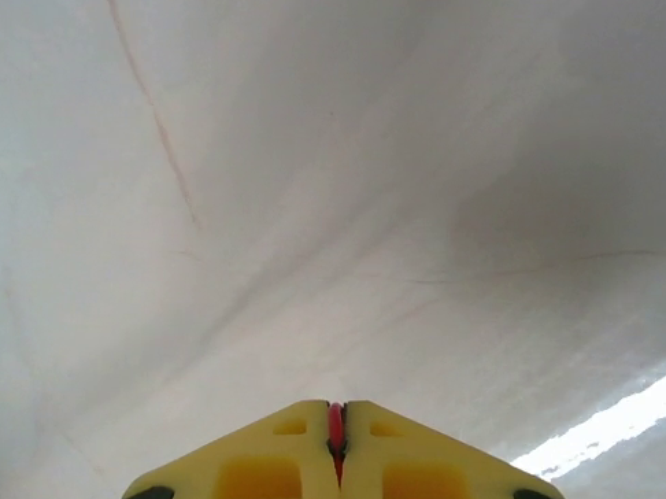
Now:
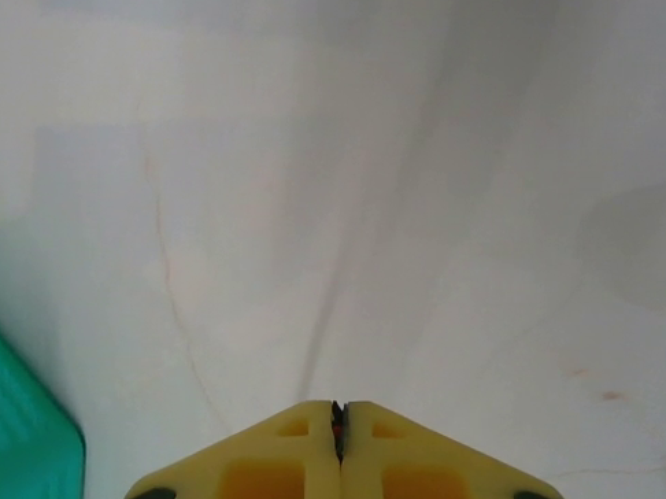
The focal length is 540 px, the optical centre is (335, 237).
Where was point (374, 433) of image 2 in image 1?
on the gripper
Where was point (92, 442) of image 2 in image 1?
out of view
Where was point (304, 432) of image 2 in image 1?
on the gripper
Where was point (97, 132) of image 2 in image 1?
out of view
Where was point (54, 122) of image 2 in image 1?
out of view
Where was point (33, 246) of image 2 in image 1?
out of view
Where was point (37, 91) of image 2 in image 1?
out of view
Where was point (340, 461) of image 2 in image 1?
on the gripper
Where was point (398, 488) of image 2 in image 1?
on the gripper
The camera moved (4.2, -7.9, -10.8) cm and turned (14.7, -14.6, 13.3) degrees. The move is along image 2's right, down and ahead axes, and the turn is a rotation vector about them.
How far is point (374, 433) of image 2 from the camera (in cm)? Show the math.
Same point in image 1: it moves with the camera, so can't triangulate
Depth ≈ 8.1 cm
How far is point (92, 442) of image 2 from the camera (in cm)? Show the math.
Same point in image 1: out of view, so can't triangulate
Depth ≈ 35.6 cm
